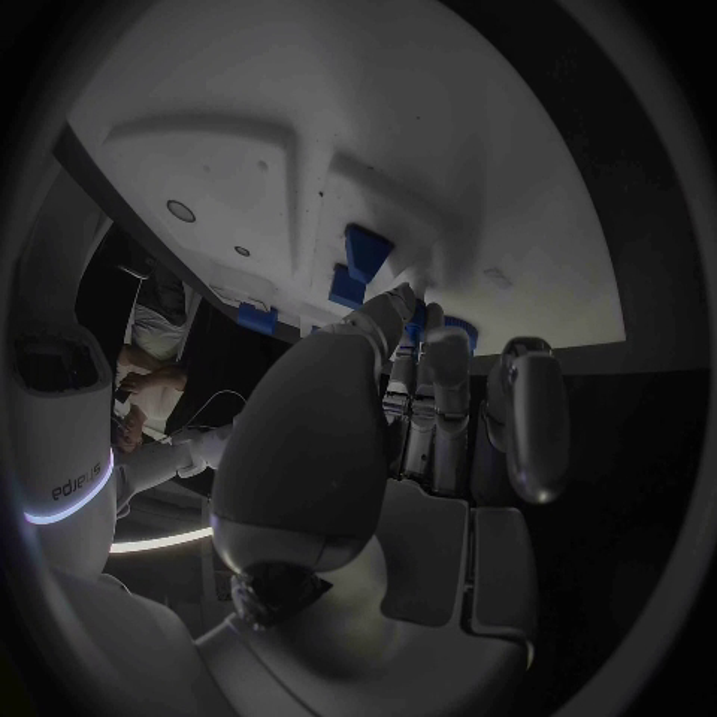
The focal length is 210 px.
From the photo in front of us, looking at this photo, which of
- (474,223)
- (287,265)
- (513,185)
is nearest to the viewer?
(513,185)

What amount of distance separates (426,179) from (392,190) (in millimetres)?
14

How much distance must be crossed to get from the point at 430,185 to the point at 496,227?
3.4cm

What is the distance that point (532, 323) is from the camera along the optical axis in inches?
4.93

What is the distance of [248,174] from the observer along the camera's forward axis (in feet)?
0.21

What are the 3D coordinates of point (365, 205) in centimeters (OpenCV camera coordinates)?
(0.1, -4.9, 7.4)

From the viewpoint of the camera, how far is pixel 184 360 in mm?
1225

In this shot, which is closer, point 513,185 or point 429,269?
point 513,185

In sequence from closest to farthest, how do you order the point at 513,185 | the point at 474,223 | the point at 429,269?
the point at 513,185 < the point at 474,223 < the point at 429,269

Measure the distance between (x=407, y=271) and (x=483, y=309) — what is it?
65 mm

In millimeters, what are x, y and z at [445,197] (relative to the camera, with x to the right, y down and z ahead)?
(34, -52, 69)

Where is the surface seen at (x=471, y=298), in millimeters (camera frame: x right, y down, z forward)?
(76, -34, 128)

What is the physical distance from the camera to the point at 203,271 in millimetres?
204

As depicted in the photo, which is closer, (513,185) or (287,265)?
(513,185)

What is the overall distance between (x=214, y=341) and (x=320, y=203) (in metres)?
1.63

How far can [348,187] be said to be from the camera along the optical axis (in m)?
0.07

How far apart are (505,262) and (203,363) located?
5.728 ft

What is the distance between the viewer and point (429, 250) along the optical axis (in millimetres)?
101

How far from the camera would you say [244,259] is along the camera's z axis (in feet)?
0.47

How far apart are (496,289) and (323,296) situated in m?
0.15

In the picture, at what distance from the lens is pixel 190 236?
0.12 meters

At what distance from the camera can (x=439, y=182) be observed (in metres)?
0.06
